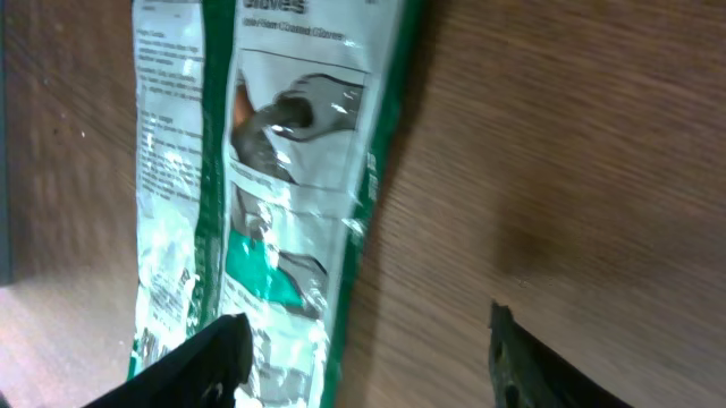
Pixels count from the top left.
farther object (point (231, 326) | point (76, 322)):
point (76, 322)
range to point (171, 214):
0.17 meters
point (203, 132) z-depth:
0.15 meters
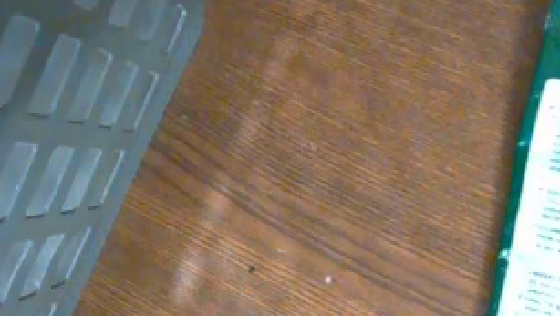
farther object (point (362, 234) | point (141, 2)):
point (362, 234)
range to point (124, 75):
0.23 meters
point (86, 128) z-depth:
0.22 meters
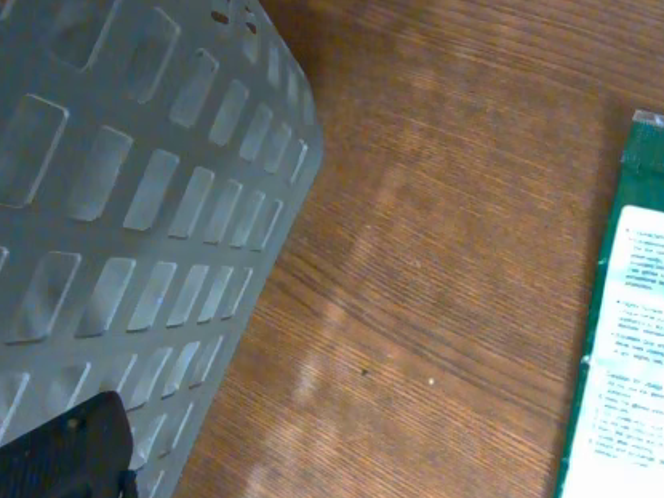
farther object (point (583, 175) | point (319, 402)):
point (319, 402)
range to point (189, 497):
0.32 meters
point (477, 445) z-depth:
0.26 meters
